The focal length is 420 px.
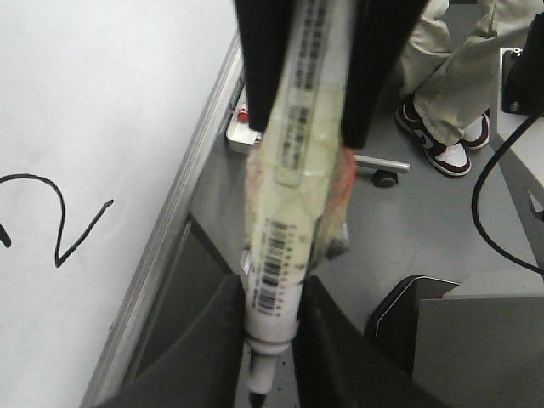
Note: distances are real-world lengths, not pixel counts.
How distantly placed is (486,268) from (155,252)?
40.58 inches

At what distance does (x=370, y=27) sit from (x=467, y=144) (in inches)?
48.22

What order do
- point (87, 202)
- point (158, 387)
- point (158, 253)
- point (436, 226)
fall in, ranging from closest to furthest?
point (158, 387) < point (87, 202) < point (158, 253) < point (436, 226)

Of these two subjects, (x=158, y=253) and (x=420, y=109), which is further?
(x=420, y=109)

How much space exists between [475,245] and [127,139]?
1064 mm

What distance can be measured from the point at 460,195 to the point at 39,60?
3.770ft

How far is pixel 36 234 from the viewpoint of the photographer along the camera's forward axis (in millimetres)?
239

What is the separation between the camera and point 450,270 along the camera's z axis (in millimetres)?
1097

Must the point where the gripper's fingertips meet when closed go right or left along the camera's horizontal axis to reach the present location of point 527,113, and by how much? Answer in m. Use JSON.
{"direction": "right", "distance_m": 0.248}

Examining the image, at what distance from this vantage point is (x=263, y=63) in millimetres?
83

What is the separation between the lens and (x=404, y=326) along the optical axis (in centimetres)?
91.8

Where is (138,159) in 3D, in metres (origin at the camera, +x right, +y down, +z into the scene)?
(-0.092, -0.019, 0.289)

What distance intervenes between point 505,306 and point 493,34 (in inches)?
22.40

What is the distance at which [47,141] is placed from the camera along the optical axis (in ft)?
0.803

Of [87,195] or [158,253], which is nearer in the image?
[87,195]

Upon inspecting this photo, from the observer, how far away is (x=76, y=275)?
0.833ft

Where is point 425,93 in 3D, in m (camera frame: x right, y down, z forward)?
(0.405, -0.249, 1.116)

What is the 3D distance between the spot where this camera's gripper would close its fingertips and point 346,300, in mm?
1023

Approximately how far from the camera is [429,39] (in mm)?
1008

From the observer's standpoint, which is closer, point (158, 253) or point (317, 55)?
point (317, 55)

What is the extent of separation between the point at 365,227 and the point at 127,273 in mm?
961

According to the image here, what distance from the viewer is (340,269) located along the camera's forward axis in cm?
112.4

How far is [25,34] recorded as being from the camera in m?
0.236

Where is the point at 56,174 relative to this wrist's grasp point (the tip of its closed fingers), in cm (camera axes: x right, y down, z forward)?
(-12.6, -4.0, 13.2)

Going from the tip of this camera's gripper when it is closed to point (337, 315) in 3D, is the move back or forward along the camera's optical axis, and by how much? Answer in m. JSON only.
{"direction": "back", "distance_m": 0.026}

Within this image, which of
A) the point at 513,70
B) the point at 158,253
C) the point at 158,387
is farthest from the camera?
the point at 513,70

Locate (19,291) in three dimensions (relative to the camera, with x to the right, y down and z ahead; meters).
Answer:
(-0.138, 0.057, 0.230)
